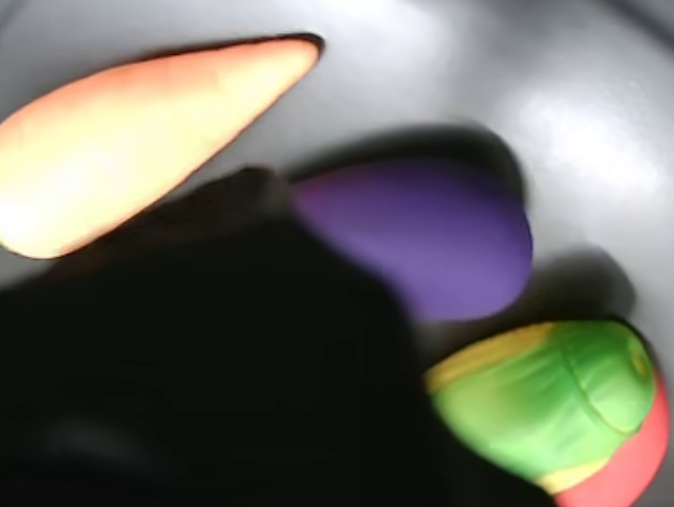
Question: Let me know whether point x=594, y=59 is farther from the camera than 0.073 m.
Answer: Yes

